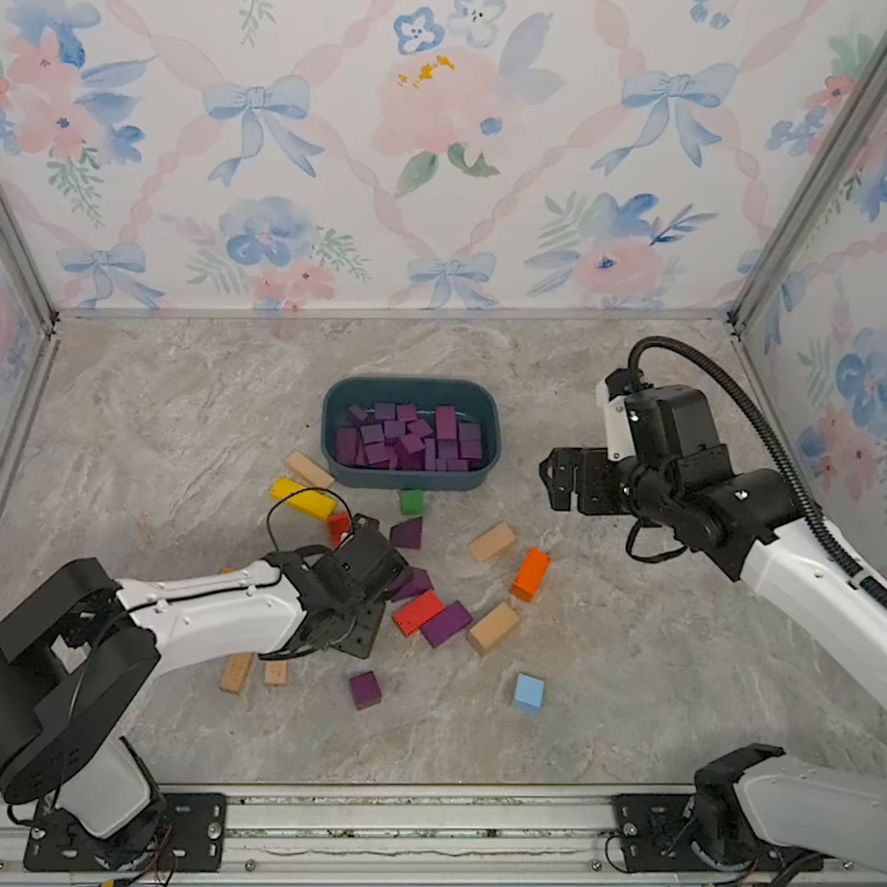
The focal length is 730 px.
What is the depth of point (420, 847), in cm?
75.4
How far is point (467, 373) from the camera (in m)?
1.151
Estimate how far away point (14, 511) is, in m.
1.002
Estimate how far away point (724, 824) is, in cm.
66.3
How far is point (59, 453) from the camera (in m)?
1.060
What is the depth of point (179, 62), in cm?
93.7
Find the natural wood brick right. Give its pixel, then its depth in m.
(501, 539), 0.965 m
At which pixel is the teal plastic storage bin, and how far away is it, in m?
(409, 433), 1.041 m
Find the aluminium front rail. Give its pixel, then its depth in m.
(304, 861), 0.745 m
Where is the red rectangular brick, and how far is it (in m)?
(409, 618), 0.897 m
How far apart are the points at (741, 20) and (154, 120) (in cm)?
76.0
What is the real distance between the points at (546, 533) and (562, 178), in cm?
51.3
